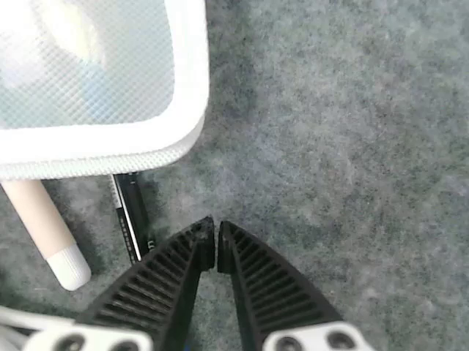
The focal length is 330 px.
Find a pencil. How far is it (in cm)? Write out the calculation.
Pixel: (133, 216)
Edges: (119, 220), (146, 212)
Apparent size = √((146 − 119)² + (220 − 212)²) = 28 px
Real size ≈ 1.1 cm
Depth = focal length × real size / apparent size = 330 × 1.1 / 28 = 13.0 cm
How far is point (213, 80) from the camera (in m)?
0.14
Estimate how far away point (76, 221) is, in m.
0.13
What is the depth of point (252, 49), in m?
0.14
